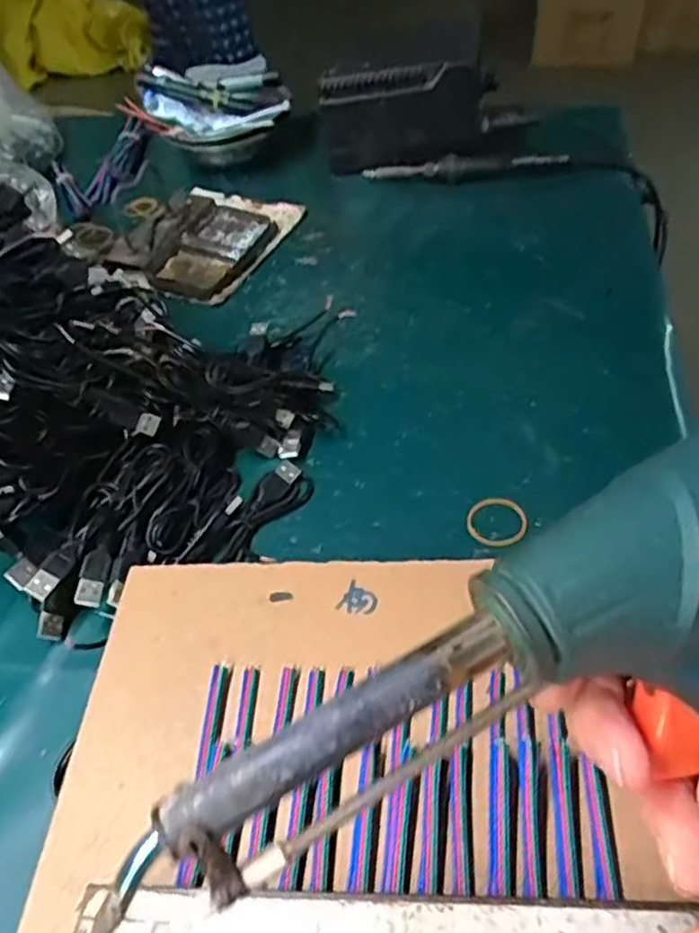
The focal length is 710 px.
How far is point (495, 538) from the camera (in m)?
0.387
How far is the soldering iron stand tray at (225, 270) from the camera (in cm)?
60.4
